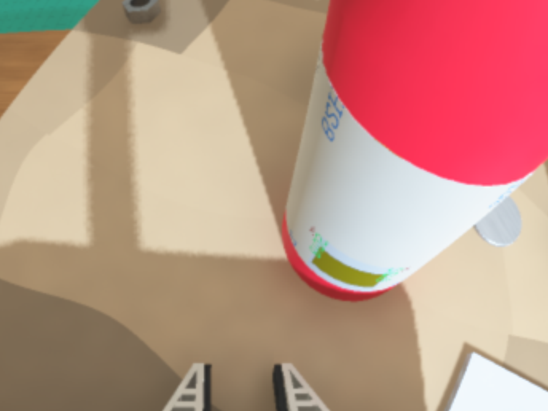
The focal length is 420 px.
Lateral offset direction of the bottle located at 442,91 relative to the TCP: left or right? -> right
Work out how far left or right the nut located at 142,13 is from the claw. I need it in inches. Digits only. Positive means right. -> -1.7
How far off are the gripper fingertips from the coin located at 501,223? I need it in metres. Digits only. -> 0.112
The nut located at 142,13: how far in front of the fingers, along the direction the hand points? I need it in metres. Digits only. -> 0.122
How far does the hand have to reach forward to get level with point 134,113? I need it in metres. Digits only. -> 0.082
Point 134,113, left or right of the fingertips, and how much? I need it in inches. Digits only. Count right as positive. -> -1.6
